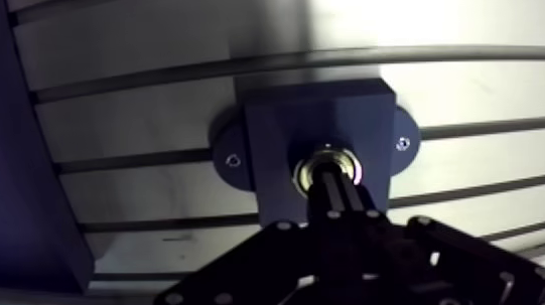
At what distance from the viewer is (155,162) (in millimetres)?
227

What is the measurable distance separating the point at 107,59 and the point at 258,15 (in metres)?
0.084

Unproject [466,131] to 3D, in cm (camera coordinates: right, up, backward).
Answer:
(12.5, 1.3, -22.6)

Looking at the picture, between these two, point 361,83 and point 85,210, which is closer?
point 361,83

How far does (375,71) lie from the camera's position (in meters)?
0.201

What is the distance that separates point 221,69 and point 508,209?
0.234 meters

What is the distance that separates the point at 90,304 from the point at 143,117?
0.179m

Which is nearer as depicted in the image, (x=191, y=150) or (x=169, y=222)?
(x=191, y=150)

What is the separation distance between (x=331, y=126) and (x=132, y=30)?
4.47 inches

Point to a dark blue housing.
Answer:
(275, 129)

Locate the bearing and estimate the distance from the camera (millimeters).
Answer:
[328, 156], 189 millimeters

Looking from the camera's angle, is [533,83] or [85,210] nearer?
[533,83]

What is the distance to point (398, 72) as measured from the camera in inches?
7.95

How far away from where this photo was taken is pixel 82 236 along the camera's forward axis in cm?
24.8

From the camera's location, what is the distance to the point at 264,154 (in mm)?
195

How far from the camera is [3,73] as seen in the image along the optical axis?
6.67 inches

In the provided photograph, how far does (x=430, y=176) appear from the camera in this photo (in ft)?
0.776

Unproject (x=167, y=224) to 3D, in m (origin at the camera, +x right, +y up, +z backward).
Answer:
(-0.070, -0.049, -0.250)

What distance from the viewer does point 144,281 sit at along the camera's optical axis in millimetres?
275
